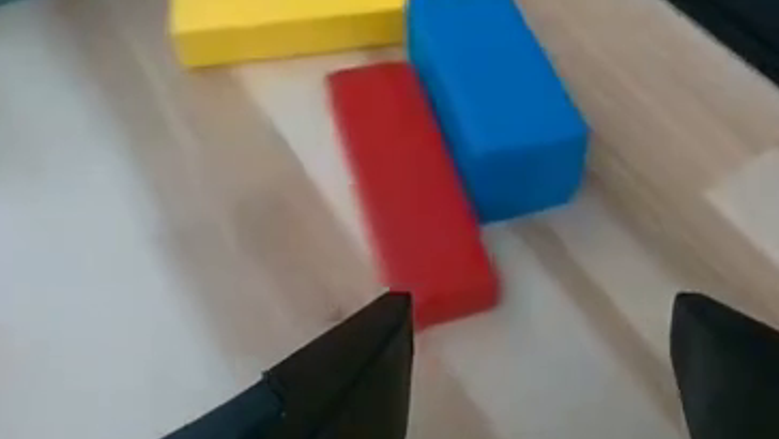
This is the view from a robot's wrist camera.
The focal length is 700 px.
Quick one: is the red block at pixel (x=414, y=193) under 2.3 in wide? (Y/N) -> Y.
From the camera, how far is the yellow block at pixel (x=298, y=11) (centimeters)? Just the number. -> 20.7
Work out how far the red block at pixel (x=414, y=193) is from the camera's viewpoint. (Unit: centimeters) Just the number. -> 16.9
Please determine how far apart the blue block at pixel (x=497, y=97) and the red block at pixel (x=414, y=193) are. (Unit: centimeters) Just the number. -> 3.1
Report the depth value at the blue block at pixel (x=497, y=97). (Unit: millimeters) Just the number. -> 172
